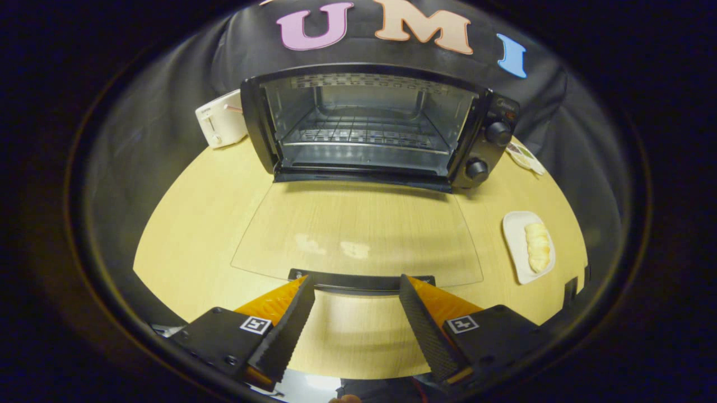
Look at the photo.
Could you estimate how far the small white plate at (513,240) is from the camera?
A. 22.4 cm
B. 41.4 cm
A. 22.4 cm
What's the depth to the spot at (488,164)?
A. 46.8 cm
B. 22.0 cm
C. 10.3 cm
B. 22.0 cm
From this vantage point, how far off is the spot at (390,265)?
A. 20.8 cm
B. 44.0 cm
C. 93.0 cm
A. 20.8 cm
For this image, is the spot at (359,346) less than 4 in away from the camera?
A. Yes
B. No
B. No
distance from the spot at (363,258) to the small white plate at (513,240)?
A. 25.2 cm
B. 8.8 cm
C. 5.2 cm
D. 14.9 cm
A. 25.2 cm
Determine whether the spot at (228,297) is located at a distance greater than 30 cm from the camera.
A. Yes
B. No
B. No
